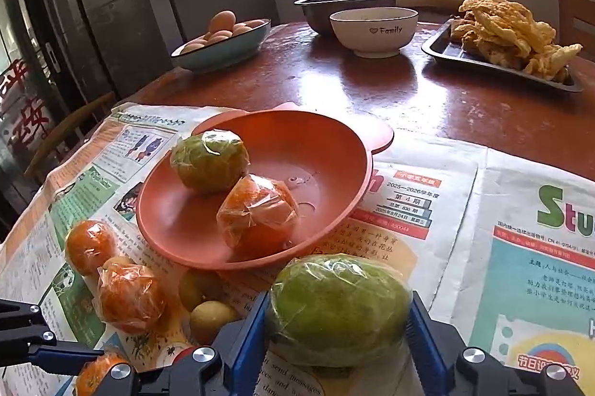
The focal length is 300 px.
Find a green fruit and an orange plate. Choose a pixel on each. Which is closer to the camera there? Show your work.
Green fruit: pixel (337, 310), depth ≈ 9.3 cm
Orange plate: pixel (321, 159), depth ≈ 19.0 cm
Depths: 9.3 < 19.0
Closer: green fruit
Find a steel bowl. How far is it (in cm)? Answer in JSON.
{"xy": [318, 7], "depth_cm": 36.7}
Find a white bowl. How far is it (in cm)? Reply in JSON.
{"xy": [377, 31], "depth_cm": 28.4}
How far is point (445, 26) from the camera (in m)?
0.382
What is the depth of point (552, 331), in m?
0.105
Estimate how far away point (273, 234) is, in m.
0.130
